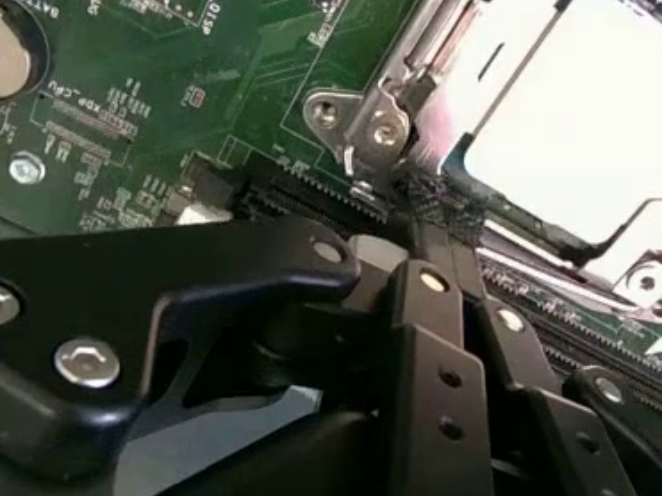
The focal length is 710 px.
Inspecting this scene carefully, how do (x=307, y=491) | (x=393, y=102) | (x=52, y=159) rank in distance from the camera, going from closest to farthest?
(x=307, y=491) < (x=393, y=102) < (x=52, y=159)

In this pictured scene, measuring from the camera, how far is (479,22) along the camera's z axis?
0.133 meters

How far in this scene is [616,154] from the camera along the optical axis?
0.142 metres

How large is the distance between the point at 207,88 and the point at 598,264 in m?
0.094

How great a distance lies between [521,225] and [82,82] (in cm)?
9.9

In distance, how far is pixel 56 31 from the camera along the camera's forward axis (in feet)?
0.489

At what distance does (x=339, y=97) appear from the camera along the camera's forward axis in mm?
149

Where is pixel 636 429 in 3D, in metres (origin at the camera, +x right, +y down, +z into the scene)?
(0.047, 0.028, 0.105)

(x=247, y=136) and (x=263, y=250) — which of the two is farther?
(x=247, y=136)

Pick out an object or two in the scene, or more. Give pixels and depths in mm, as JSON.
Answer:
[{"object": "cpu cover", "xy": [495, 6], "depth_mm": 131}]

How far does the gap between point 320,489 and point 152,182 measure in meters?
0.106

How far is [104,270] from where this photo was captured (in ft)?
0.287

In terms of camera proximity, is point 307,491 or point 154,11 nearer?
point 307,491

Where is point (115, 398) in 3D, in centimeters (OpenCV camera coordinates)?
(-2.1, 1.5, 7.1)

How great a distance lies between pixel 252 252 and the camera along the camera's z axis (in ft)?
0.343

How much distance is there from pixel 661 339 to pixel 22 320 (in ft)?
0.495

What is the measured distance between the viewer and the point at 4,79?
0.149 metres

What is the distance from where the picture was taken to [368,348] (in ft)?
0.366
